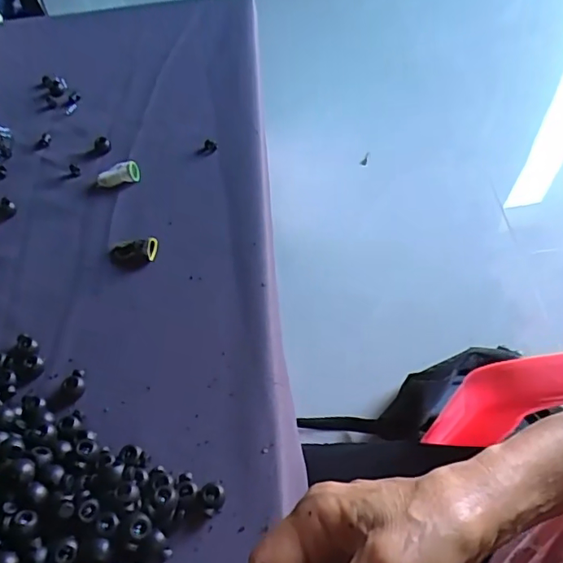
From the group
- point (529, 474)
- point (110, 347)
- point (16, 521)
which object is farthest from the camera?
point (110, 347)

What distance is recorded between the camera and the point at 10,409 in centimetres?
35.3

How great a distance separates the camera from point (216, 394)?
360mm

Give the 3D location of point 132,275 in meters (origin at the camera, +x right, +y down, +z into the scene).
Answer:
(-0.119, -0.005, 0.415)

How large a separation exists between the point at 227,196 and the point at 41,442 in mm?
241

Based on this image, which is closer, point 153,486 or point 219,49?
point 153,486

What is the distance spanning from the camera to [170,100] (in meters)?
0.521

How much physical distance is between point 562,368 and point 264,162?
29.4 centimetres

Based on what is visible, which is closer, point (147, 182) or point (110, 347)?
point (110, 347)

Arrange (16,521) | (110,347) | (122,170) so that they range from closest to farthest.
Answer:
(16,521) → (110,347) → (122,170)

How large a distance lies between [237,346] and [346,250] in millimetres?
1618

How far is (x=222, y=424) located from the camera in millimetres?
348

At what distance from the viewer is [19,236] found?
448 millimetres

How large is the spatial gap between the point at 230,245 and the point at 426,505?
0.260 metres

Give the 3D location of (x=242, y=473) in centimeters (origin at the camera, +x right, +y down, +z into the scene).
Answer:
(-2.5, 12.1, 32.9)

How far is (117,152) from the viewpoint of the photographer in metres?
0.493

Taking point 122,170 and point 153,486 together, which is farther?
point 122,170

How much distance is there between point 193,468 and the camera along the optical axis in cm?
32.9

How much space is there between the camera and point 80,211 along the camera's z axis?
45.7 centimetres

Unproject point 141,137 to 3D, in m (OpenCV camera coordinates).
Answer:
(-0.137, -0.140, 0.507)

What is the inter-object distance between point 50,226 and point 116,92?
0.572 feet

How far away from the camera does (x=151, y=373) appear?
0.372 metres

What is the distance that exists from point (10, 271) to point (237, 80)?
0.283m
